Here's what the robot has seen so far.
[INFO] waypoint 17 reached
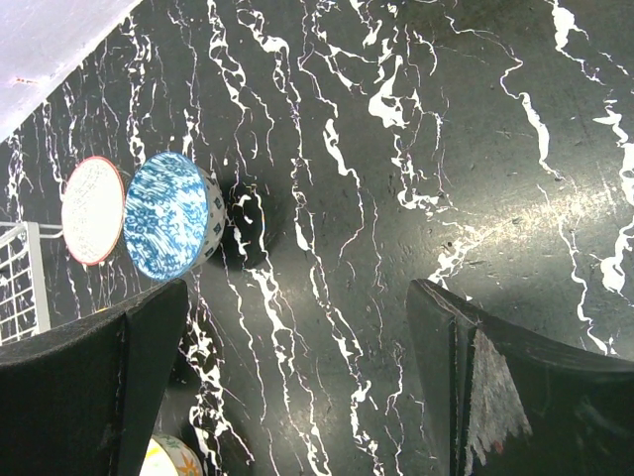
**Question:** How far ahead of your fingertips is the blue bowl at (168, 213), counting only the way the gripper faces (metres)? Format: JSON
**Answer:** {"result_m": 0.202}

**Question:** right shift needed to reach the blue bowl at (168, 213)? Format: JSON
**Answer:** {"result": false}

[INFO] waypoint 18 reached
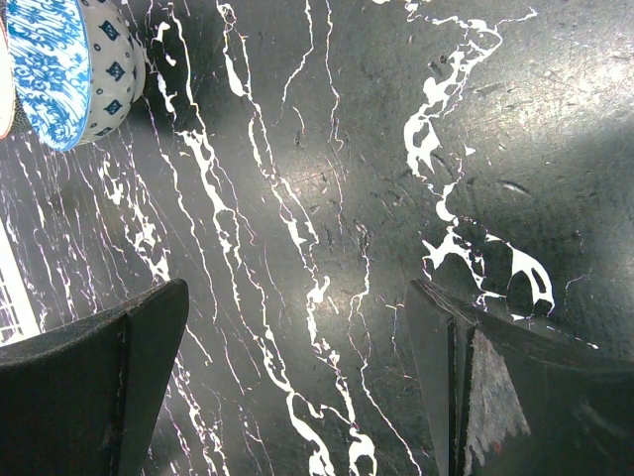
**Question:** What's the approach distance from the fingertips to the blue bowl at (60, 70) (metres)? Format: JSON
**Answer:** {"result_m": 0.213}

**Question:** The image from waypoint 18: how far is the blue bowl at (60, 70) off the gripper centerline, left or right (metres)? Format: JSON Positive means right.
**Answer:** {"right_m": -0.188}

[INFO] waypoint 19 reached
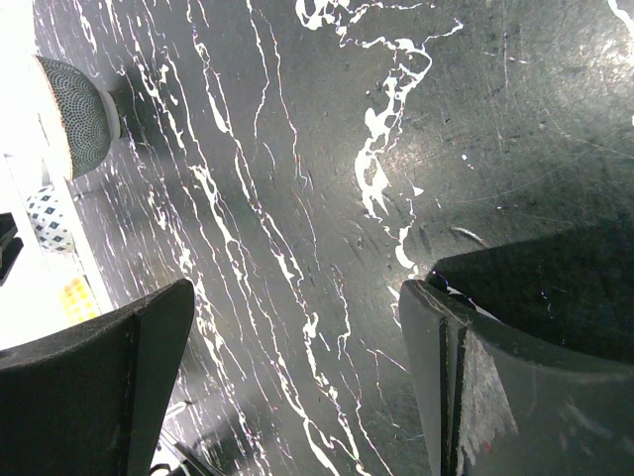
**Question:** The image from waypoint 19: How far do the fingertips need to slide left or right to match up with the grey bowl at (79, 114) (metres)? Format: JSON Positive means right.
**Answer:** {"right_m": -0.200}

